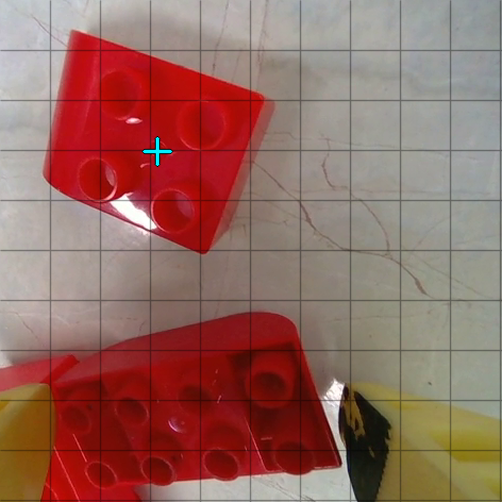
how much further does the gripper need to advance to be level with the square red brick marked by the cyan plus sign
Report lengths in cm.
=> 1.0 cm
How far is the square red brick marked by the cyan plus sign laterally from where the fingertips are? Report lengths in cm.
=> Left 0.7 cm
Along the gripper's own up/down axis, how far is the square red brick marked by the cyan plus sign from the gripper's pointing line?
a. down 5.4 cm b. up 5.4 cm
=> b. up 5.4 cm
